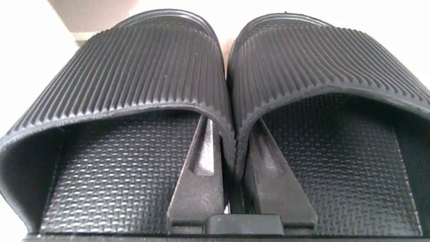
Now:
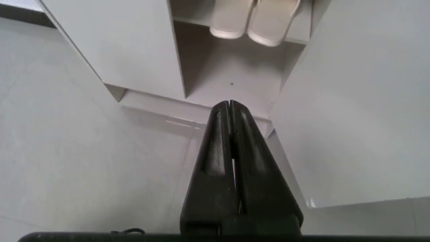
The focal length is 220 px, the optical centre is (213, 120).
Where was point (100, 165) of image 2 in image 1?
out of view
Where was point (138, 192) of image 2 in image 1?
out of view
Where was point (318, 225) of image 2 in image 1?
out of view
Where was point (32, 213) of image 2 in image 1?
out of view
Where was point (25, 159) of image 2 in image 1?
out of view
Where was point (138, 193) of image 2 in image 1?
out of view
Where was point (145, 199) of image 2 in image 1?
out of view
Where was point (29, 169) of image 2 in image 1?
out of view
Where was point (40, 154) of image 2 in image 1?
out of view
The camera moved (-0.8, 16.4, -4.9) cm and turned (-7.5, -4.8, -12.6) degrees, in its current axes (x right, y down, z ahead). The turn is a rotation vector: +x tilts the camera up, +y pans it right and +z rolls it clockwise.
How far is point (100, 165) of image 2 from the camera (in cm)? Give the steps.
In image 1: out of view, so can't triangulate
Depth by eye ~ 80.3 cm
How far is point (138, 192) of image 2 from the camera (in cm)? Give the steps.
In image 1: out of view, so can't triangulate
Depth by eye ~ 75.8 cm
